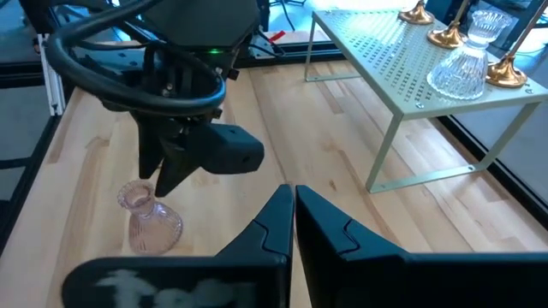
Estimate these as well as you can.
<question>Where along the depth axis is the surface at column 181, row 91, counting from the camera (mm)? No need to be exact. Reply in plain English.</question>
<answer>In this image, the depth of the surface at column 181, row 91 is roughly 216 mm.</answer>
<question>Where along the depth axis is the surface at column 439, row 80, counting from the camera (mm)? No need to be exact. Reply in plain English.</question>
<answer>In this image, the depth of the surface at column 439, row 80 is roughly 361 mm.</answer>
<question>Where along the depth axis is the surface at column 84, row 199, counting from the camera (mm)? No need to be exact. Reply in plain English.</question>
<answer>In this image, the depth of the surface at column 84, row 199 is roughly 399 mm.</answer>
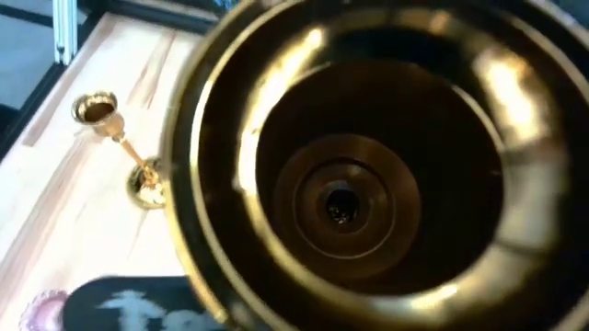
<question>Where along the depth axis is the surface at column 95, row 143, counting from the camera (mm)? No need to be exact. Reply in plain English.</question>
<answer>In this image, the depth of the surface at column 95, row 143 is roughly 375 mm.</answer>
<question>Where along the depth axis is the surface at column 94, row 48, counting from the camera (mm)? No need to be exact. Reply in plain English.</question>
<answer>In this image, the depth of the surface at column 94, row 48 is roughly 434 mm.</answer>
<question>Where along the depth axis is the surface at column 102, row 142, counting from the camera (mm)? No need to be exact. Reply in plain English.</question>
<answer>In this image, the depth of the surface at column 102, row 142 is roughly 377 mm.</answer>
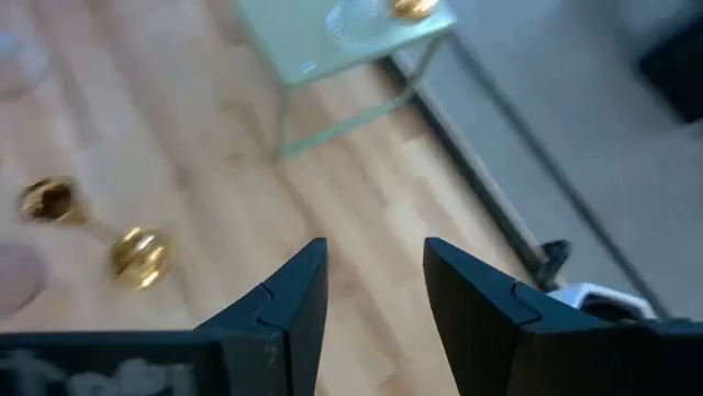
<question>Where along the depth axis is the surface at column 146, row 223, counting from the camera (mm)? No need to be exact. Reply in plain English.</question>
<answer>In this image, the depth of the surface at column 146, row 223 is roughly 411 mm.</answer>
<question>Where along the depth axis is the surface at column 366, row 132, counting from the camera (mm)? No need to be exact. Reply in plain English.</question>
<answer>In this image, the depth of the surface at column 366, row 132 is roughly 525 mm.</answer>
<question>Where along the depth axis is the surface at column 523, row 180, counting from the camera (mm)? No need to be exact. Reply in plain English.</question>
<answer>In this image, the depth of the surface at column 523, row 180 is roughly 1617 mm.</answer>
